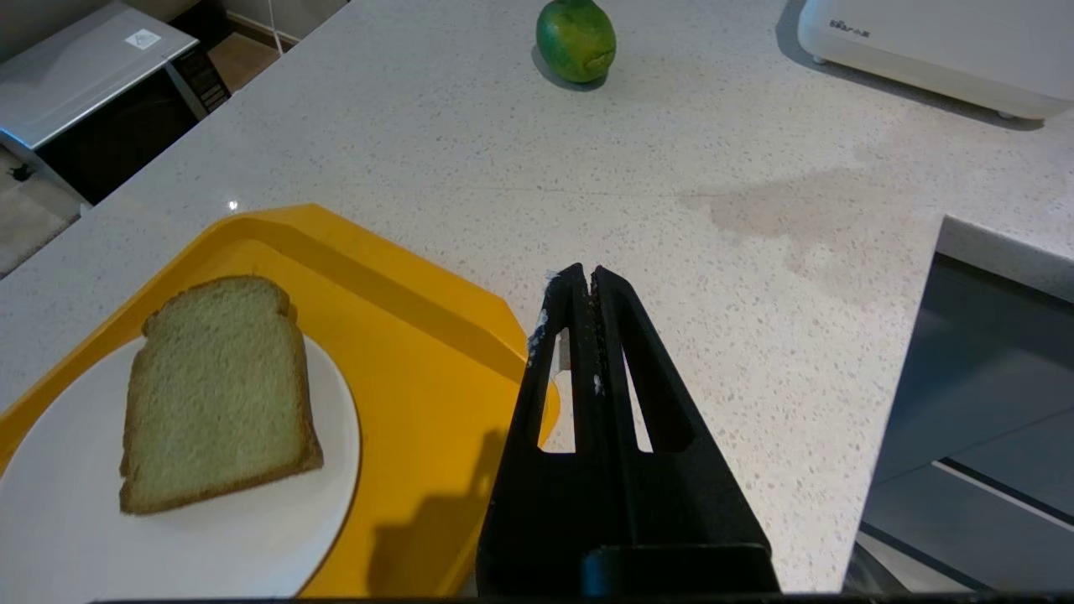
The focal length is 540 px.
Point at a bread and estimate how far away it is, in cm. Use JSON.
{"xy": [213, 390], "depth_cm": 32.9}
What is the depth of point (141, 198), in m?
0.446
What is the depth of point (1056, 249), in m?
0.410
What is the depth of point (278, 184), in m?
0.451
